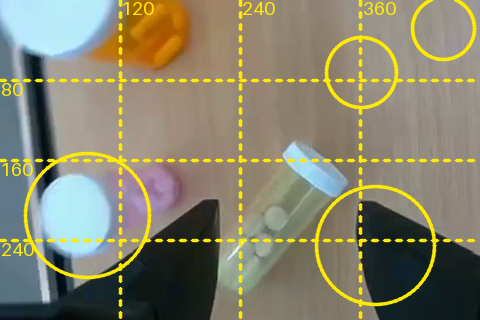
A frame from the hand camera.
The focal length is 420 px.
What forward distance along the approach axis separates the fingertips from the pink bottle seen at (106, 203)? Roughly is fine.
Approx. 19 millimeters.
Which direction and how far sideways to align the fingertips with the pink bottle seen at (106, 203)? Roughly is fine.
56 millimeters to the left.
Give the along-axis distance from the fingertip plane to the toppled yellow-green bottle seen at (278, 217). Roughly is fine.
Approx. 63 millimeters.
